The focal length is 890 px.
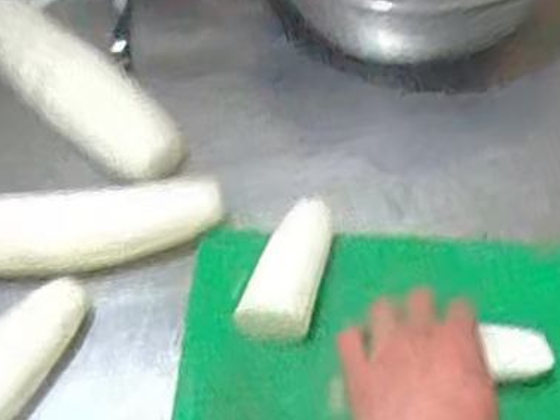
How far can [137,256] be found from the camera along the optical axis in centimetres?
68.3

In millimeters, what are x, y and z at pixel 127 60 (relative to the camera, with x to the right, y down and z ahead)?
(-134, -131, 793)

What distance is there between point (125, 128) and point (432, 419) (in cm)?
39.1

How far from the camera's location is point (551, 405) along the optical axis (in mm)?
658

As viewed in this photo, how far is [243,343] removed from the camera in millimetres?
637

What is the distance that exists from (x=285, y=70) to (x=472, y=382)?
0.40m

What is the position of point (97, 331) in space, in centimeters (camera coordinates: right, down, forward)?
(-13.6, 9.1, 66.9)

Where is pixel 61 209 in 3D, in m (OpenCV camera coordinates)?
(-0.163, 0.000, 0.677)

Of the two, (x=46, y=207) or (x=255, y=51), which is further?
(x=255, y=51)

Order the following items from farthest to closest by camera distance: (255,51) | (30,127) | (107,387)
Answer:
(255,51) > (30,127) > (107,387)

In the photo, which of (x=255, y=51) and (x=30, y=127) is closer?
(x=30, y=127)

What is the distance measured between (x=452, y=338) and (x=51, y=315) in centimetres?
29.8

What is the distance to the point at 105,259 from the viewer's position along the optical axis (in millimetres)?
678

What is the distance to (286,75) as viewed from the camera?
2.674 ft

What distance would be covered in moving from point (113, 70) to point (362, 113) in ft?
0.73

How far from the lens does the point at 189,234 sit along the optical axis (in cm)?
68.5

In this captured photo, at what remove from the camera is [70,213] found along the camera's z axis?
677 millimetres

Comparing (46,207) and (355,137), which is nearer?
(46,207)

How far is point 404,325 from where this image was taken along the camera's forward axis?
572 mm

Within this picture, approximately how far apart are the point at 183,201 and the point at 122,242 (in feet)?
0.18

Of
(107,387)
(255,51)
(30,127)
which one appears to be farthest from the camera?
(255,51)

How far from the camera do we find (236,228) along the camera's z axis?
697 mm

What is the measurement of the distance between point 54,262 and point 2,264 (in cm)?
3.7
